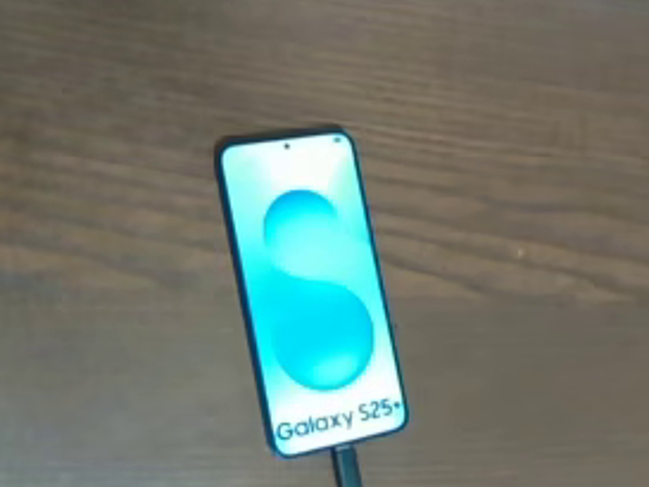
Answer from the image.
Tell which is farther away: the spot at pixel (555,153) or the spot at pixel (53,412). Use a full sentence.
Of the spot at pixel (555,153) and the spot at pixel (53,412), the one farther from the camera is the spot at pixel (555,153).
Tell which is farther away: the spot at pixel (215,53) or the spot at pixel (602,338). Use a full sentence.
Of the spot at pixel (215,53) and the spot at pixel (602,338), the one farther from the camera is the spot at pixel (602,338).
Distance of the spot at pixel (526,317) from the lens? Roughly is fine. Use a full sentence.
The distance between the camera and the spot at pixel (526,317) comes out to 45 centimeters.
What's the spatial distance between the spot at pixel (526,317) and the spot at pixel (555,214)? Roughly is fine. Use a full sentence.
The segment joining the spot at pixel (526,317) and the spot at pixel (555,214) has a length of 6 centimeters.
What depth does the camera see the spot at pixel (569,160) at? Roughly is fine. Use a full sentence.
The image puts the spot at pixel (569,160) at a depth of 48 centimeters.
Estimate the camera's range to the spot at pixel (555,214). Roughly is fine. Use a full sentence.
From the lens, the spot at pixel (555,214) is about 47 centimeters away.
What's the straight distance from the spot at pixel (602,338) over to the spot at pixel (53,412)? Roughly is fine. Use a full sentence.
In the real scene, the spot at pixel (602,338) and the spot at pixel (53,412) are separated by 31 centimeters, point to point.
